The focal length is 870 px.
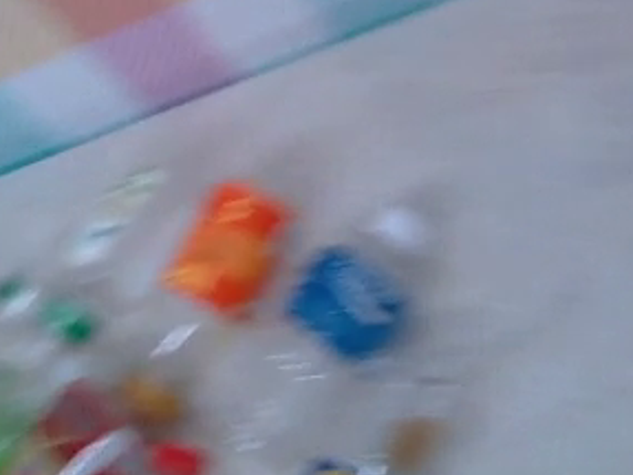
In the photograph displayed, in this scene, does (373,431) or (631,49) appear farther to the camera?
(631,49)

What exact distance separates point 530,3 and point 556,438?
304 millimetres

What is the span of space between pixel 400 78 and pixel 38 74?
291 mm

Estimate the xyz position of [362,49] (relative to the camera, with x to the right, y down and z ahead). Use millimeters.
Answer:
(35, -142, 645)

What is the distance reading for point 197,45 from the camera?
67.4 centimetres

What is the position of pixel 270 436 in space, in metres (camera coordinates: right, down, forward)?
(-0.027, 0.116, 0.528)

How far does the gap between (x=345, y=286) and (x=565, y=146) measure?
6.66 inches

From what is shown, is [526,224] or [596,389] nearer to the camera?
[596,389]

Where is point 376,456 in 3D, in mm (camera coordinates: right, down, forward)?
(33, 120, 493)

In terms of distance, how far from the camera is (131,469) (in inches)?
20.18

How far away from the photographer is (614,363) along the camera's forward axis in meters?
0.458

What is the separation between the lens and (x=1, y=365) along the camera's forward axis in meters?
0.600

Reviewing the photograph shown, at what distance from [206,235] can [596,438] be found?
0.253 meters

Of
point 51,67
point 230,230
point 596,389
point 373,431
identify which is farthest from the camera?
point 51,67

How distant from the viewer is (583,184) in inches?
20.21

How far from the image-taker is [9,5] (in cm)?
62.6

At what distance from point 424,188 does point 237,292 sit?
0.450 ft

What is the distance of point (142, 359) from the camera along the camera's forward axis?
0.593 metres

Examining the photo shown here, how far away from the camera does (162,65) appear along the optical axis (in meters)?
0.688

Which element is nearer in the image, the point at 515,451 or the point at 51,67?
the point at 515,451

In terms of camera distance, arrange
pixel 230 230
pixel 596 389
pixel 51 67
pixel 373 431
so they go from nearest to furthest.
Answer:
pixel 596 389, pixel 373 431, pixel 230 230, pixel 51 67

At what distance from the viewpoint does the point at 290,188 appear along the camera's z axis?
2.006ft

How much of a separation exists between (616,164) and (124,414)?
1.059 ft
